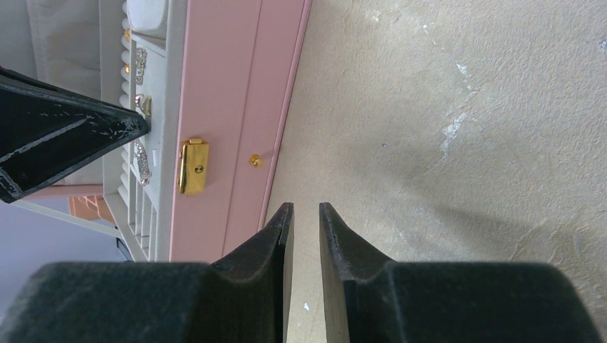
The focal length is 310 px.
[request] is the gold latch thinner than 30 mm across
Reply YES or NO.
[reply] YES
